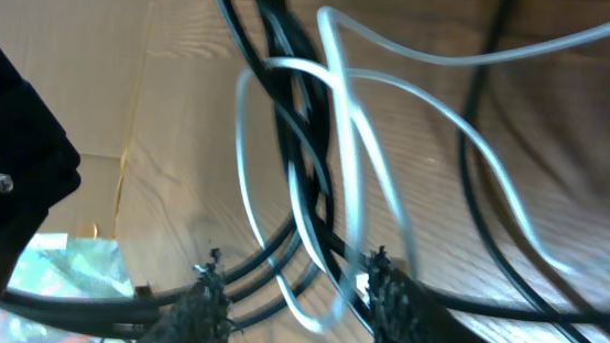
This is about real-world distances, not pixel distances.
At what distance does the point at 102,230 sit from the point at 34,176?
2.803 ft

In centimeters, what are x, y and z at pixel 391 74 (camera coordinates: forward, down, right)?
(21.5, -5.8, 5.1)

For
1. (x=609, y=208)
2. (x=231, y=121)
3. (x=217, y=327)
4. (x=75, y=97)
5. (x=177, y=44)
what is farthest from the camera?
(x=75, y=97)

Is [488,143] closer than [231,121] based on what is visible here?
Yes

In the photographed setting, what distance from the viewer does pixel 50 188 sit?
13.8 centimetres

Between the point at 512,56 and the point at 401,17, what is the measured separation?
0.07 m

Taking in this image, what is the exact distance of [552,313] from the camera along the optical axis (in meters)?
0.14

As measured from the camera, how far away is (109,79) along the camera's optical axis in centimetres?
78.6

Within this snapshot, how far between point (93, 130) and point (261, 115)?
2.128 ft

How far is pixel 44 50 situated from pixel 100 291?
23.60 inches

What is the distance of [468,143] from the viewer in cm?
17.4

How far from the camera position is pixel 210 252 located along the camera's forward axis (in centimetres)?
39.7

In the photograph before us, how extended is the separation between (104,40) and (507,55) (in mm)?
834

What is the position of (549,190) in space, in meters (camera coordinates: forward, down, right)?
(0.146, 0.008, 0.096)

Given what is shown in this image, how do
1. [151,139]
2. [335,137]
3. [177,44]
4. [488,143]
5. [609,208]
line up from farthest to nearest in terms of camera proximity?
1. [151,139]
2. [177,44]
3. [335,137]
4. [488,143]
5. [609,208]

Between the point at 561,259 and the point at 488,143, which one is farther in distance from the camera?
the point at 488,143

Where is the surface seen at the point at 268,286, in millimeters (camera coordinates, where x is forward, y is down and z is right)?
(293, 95, -31)

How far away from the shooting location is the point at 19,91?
131mm

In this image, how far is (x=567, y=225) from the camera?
140mm

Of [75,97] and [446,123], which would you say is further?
[75,97]

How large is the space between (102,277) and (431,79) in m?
0.97

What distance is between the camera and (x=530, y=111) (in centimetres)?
15.4

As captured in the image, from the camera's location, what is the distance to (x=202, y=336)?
79 mm
